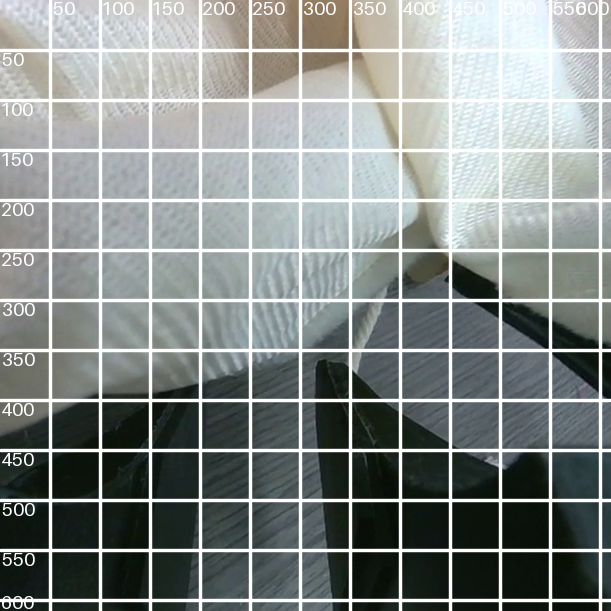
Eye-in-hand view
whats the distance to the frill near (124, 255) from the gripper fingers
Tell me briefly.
Estimated at 3.9 inches.

